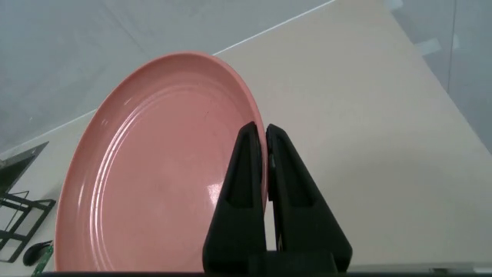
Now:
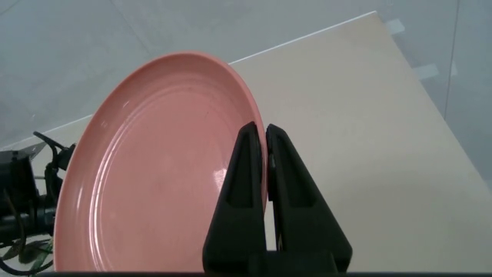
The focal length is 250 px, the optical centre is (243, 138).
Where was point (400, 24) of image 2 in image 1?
[399, 0]
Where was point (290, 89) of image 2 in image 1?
[284, 72]
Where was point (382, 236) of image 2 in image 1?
[383, 217]
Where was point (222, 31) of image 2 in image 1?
[212, 18]
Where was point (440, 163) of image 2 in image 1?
[443, 137]
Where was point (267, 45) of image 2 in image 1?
[260, 30]
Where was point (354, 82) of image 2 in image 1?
[350, 60]
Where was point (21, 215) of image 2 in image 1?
moved
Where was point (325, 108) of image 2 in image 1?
[320, 89]
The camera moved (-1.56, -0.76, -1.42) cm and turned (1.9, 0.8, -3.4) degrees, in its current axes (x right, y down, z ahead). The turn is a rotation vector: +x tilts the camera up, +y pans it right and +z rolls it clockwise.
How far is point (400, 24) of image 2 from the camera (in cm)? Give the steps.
Match in image 1: (399, 0)
Lens distortion: small
Corrected for the turn = (399, 0) rotated by (-1.9, -0.8, 3.4) degrees = (399, 21)
Parallax in y = 21 - 24 = -3 px, too small to triangulate
Estimated depth: about 59.7 cm
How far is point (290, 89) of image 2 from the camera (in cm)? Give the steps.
Match in image 1: (284, 72)
Lens distortion: small
Corrected for the turn = (284, 72) rotated by (-1.9, -0.8, 3.4) degrees = (284, 83)
Parallax in x = 284 - 290 = -6 px, too small to triangulate
Estimated depth: about 49.9 cm
